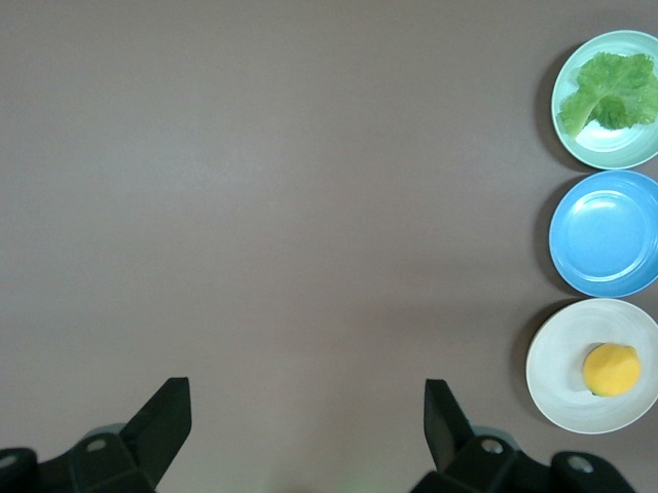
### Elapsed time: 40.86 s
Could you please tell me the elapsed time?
40.86 s

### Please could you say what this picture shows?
It shows a view past a gripper's fingers of a mostly empty surface with a column of three dishes on the right, two of them holding food.

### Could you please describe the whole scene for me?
Three round dishes are lined up along the right side of a plain grey-brown surface: one holds a leafy green, one is empty, and one holds a yellow fruit that looks like a lemon. Two black gripper fingers reach in from the bottom edge. The rest of the surface is bare.

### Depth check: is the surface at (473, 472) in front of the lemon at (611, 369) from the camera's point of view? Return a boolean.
true

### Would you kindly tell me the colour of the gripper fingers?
They are black.

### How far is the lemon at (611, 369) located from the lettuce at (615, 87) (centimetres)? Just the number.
42.5

